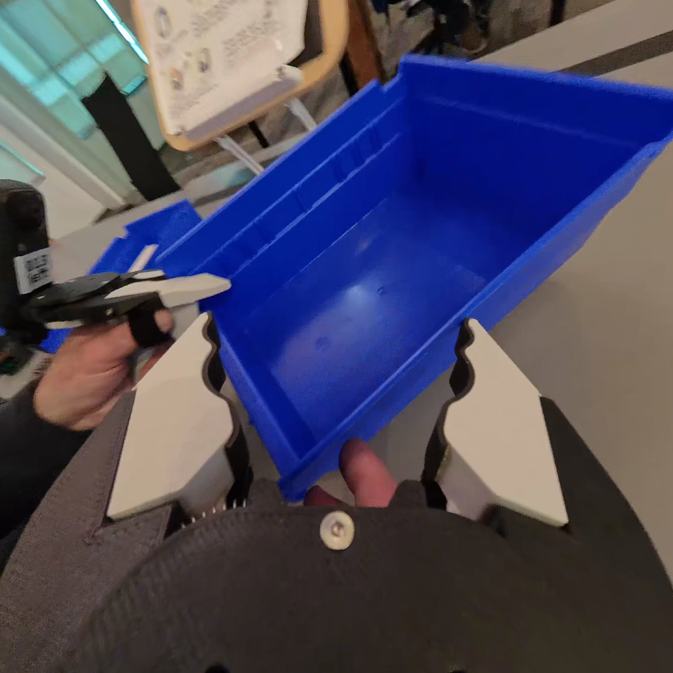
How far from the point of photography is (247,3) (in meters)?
0.344

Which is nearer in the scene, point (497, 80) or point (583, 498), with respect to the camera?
point (583, 498)

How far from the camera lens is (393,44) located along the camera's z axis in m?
2.673

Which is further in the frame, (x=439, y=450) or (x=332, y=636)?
(x=439, y=450)

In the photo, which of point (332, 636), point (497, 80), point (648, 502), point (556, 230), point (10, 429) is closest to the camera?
point (332, 636)

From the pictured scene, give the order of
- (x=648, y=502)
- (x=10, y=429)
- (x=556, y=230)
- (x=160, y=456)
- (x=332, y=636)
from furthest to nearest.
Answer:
(x=10, y=429)
(x=648, y=502)
(x=556, y=230)
(x=160, y=456)
(x=332, y=636)

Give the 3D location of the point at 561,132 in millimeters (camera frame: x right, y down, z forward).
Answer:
(145, -131, 182)

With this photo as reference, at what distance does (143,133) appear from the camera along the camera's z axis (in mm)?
1081

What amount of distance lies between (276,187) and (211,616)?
27.3cm

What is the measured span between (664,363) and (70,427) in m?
0.462

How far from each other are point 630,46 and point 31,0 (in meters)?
7.087

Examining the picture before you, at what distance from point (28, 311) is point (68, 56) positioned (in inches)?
266.28

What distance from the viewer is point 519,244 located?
23.4 cm

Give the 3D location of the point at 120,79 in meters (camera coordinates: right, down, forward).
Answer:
(-3.553, -4.240, 4.650)

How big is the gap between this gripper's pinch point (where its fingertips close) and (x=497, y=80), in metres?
0.197

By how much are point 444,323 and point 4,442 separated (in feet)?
1.213

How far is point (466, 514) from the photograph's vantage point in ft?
0.215

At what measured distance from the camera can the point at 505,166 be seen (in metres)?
0.227

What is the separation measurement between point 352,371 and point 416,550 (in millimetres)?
197

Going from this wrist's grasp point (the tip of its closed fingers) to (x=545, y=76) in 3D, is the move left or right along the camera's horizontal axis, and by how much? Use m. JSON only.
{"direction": "right", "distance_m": 0.127}

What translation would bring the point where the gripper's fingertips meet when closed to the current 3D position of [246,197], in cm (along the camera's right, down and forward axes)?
(-7.8, -10.6, 9.1)

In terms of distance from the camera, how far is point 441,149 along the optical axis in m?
0.266

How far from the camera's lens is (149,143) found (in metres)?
1.104

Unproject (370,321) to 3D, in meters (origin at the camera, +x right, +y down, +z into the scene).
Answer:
(0.031, -0.013, 0.257)

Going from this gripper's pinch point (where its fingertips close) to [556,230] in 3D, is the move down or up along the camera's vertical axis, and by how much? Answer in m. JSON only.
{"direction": "up", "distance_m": 0.037}

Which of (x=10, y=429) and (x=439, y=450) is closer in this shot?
(x=439, y=450)

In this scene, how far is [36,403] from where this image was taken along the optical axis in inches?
9.24
